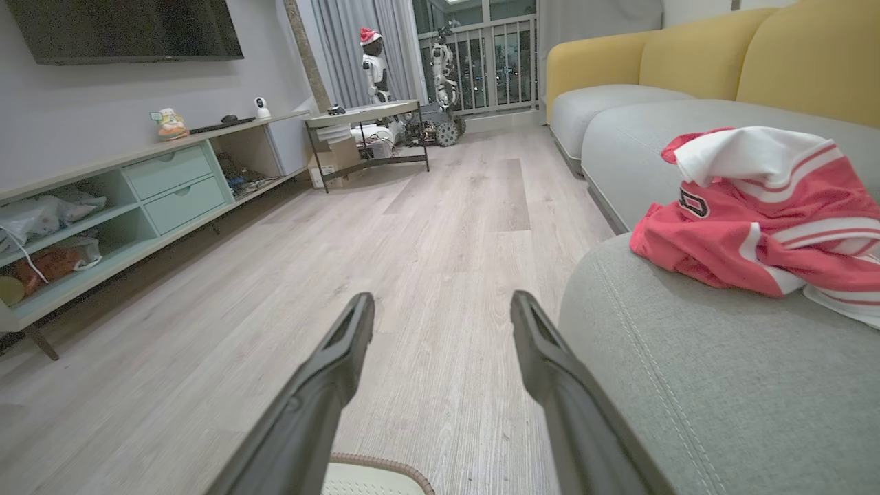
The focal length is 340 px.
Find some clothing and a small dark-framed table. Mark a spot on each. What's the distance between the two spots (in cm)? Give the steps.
Clothing: pixel (755, 212), depth ≈ 31.4 cm
Small dark-framed table: pixel (376, 112), depth ≈ 226.9 cm
Difference in the image plane ≈ 111.6 cm
Depth difference = 226.9 - 31.4 = 195.5 cm
Total distance = √(difference in the image plane² + depth difference²) = √(111.6² + 195.5²) = 225.1 cm
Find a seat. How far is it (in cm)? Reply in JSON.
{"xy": [722, 384], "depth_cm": 26.5}
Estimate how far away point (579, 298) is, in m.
0.477
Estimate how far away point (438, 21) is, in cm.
365.3
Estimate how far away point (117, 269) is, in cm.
123.9
